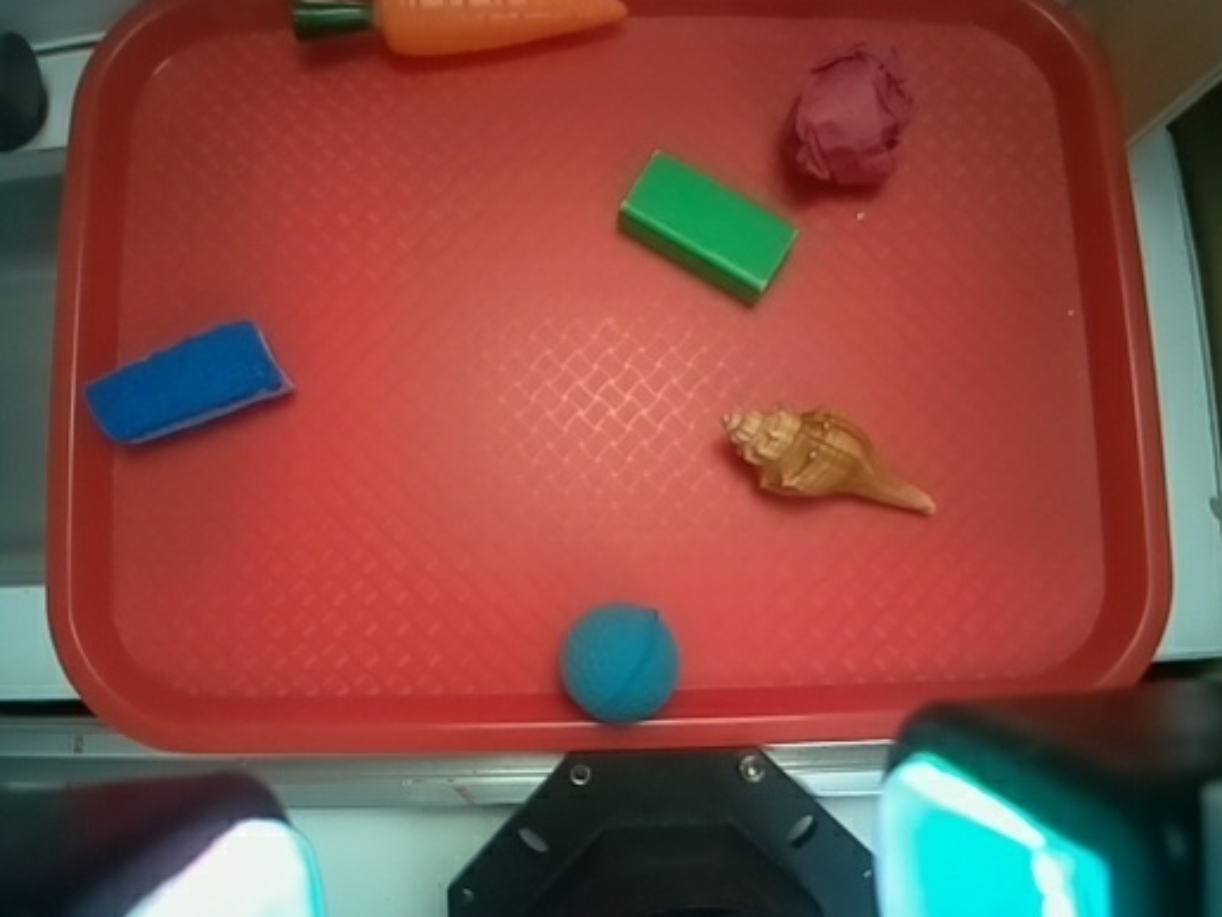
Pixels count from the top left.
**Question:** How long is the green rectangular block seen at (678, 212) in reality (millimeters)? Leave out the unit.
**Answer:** 60

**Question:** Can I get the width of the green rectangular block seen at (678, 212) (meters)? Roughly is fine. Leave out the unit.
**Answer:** 0.03

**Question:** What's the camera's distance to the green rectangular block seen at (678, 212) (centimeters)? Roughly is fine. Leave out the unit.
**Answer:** 28

